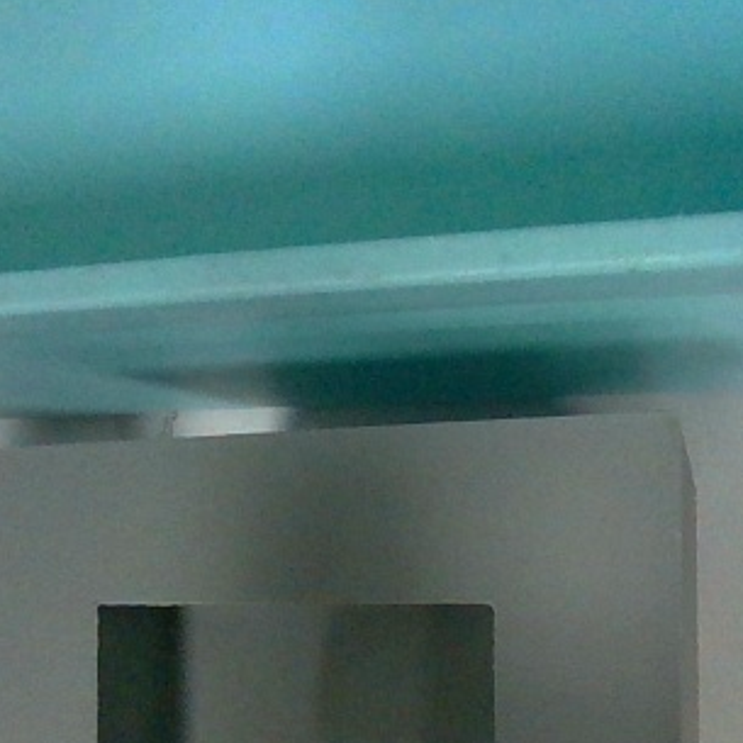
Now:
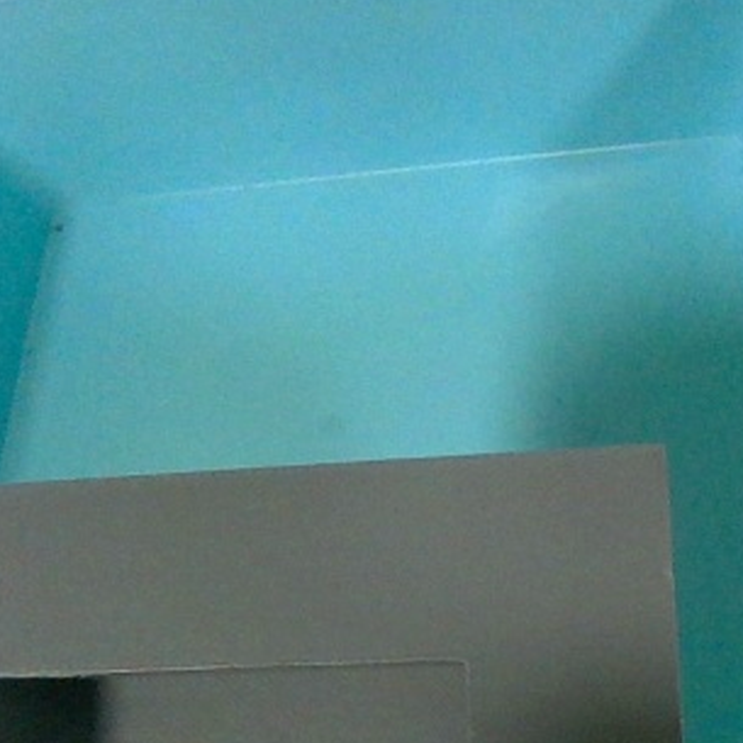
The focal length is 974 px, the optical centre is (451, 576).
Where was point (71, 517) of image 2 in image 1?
moved
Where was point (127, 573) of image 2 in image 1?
moved
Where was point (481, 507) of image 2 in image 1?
moved
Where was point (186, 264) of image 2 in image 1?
out of view
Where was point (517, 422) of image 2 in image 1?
out of view
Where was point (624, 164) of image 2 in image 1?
out of view
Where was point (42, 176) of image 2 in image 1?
out of view
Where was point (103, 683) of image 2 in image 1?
on the gripper
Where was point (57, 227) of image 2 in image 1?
out of view
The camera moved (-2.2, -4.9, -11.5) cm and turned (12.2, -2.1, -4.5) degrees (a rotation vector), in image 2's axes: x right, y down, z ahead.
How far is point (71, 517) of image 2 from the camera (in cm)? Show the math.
In image 1: it moved, so can't triangulate
Estimated depth ≈ 9.5 cm
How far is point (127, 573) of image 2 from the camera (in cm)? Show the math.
In image 1: it moved, so can't triangulate
Estimated depth ≈ 9.4 cm
